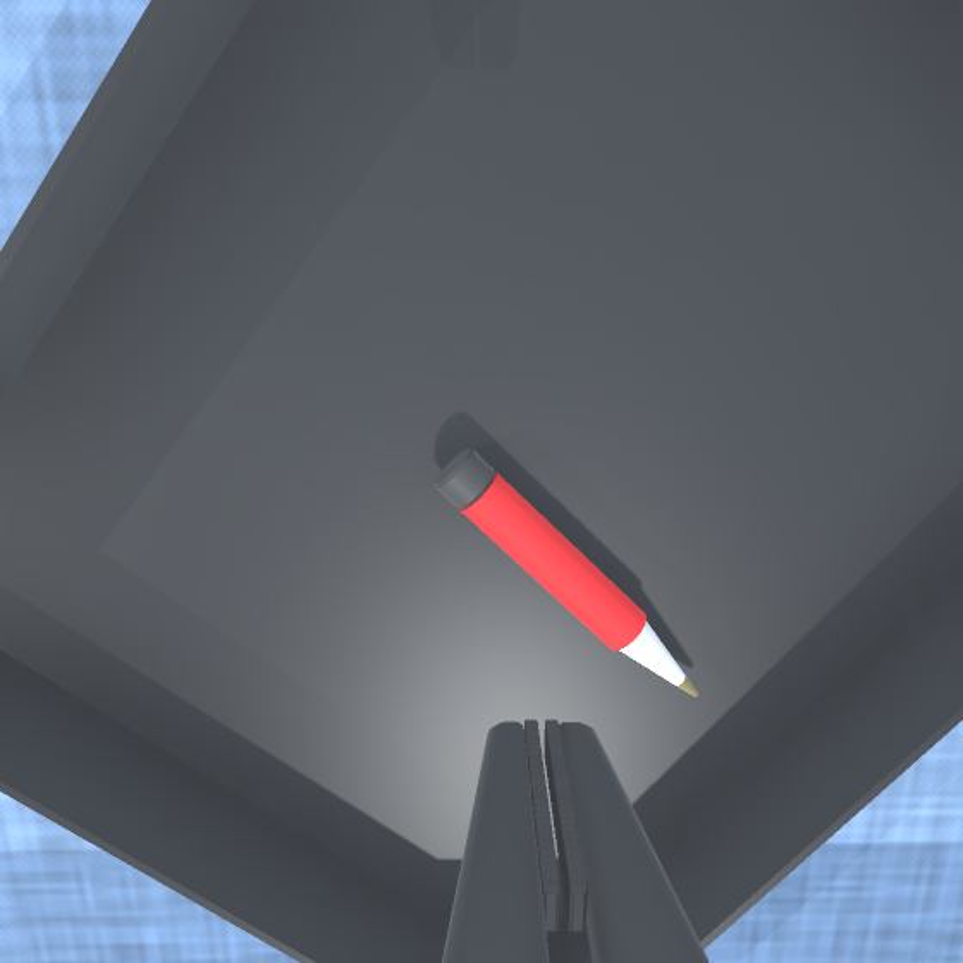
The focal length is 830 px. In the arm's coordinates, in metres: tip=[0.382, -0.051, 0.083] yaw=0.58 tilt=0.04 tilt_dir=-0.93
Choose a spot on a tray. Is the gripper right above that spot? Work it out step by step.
Tray: at (533, 310)
Where the gripper would land: (510, 505)
Error right in the picture ≈ 0.005 m
Error up in the picture ≈ 0.047 m
Picture right, in the arm's axes = (cos(yaw), sin(yaw)) = (cos(0.58), sin(0.58)) = (0.836, 0.548)
Picture up, in the arm's axes = (-sin(yaw), cos(yaw)) = (-0.548, 0.836)
Move = error right × picture right + error up × picture up = 0.005 × (0.836, 0.548) + 0.047 × (-0.548, 0.836) = (-0.022, 0.042) m
Goal = tip + move = (0.382, -0.051) + (-0.022, 0.042) = (0.360, -0.009) m
Length of the move = √((-0.022)² + 0.042²) = 0.047 m
Lined up (within 0.02 m)? 0.047 ≥ 0.02, so no
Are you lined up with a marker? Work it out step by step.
Marker: at (556, 563)
Where the gripper would land: (510, 505)
Error right in the picture ≈ 0.011 m
Error up in the picture ≈ -0.016 m
Picture right, in the arm's axes = (cos(yaw), sin(yaw)) = (cos(0.58), sin(0.58)) = (0.836, 0.548)
Picture up, in the arm's axes = (-sin(yaw), cos(yaw)) = (-0.548, 0.836)
Move = error right × picture right + error up × picture up = 0.011 × (0.836, 0.548) + (-0.016) × (-0.548, 0.836) = (0.018, -0.007) m
Goal = tip + move = (0.382, -0.051) + (0.018, -0.007) = (0.400, -0.058) m
Length of the move = √(0.018² + (-0.007)²) = 0.019 m
Lined up (within 0.02 m)? 0.019 < 0.02, so yes
